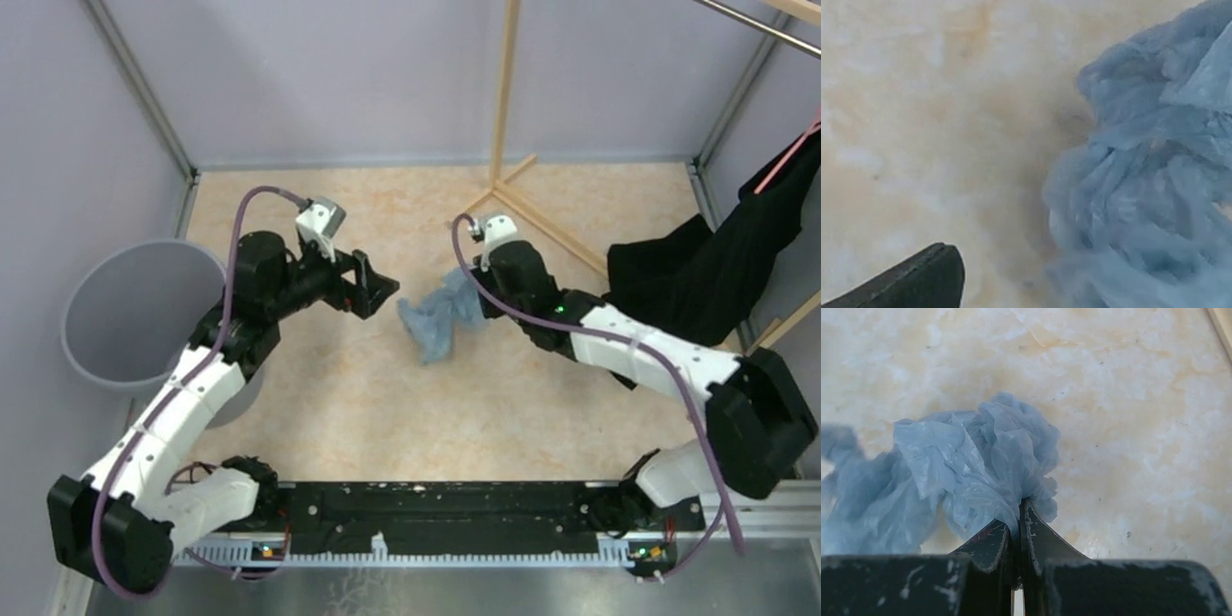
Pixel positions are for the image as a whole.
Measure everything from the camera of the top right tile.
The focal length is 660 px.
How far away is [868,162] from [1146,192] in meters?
0.175

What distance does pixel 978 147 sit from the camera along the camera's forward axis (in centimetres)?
41.9

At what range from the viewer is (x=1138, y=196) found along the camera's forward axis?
0.316 metres

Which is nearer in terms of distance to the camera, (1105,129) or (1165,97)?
(1165,97)

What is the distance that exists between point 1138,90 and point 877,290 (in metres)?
0.230

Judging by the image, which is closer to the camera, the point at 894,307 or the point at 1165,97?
the point at 894,307

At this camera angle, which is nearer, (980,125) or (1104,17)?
(980,125)

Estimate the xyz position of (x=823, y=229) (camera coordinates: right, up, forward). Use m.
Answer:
(-0.110, -0.043, 0.389)

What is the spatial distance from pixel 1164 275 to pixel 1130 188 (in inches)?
1.84

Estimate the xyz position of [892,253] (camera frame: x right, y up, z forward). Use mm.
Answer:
(-73, -57, 386)

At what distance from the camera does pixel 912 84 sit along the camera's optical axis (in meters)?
0.432

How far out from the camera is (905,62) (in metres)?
0.438

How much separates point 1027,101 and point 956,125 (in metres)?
0.049

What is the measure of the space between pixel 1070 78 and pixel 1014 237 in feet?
0.388

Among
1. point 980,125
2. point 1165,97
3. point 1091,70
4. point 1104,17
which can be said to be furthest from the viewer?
point 1104,17

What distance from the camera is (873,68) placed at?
433 mm

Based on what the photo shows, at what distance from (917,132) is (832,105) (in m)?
0.052

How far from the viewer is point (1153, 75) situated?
1.062 feet

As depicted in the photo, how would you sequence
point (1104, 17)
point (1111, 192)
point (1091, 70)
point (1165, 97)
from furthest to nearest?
point (1104, 17), point (1091, 70), point (1111, 192), point (1165, 97)

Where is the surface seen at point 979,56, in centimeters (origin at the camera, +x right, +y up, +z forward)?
(-2.9, 6.3, 44.6)

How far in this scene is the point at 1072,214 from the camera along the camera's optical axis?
1.095ft

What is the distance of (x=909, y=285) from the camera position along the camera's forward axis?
0.407ft

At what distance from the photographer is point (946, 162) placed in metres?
0.412
